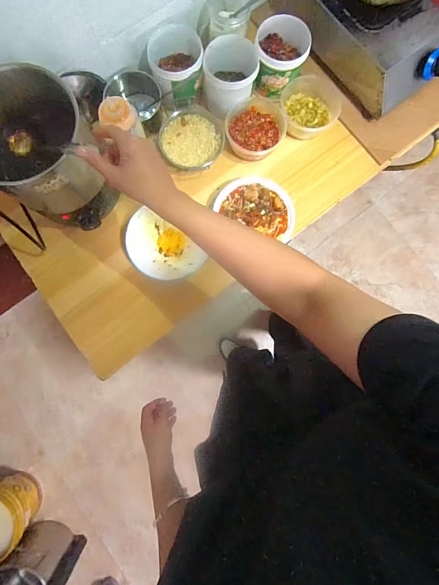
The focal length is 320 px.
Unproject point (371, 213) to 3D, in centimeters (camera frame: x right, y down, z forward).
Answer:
(69.4, -36.6, 145.8)

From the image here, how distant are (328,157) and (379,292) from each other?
0.92 metres

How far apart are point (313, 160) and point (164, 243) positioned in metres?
0.40

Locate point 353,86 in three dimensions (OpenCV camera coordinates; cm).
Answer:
(30.5, -47.1, 69.7)

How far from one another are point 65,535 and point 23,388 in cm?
58.5

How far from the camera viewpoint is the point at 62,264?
0.70 metres

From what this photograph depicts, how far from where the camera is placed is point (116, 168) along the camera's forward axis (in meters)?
0.39

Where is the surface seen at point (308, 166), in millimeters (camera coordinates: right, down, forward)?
(207, -297, 730)

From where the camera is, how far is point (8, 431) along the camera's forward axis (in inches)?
53.49

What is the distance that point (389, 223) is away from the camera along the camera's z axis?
4.764 ft

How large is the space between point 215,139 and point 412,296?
1.21m

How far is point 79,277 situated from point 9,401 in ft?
3.23

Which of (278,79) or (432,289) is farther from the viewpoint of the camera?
(432,289)

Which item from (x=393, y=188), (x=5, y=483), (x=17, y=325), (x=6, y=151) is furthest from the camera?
(x=393, y=188)

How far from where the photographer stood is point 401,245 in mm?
1456

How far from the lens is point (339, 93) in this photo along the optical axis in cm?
72.7

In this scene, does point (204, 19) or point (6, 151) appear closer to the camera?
point (6, 151)

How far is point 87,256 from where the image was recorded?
711 millimetres

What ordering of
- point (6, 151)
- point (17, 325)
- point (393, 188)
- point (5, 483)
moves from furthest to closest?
point (393, 188)
point (17, 325)
point (5, 483)
point (6, 151)

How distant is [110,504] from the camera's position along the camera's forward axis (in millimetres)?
1373

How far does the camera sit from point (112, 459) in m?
1.40

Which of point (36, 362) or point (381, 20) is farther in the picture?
point (36, 362)

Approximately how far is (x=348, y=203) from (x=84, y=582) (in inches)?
74.24
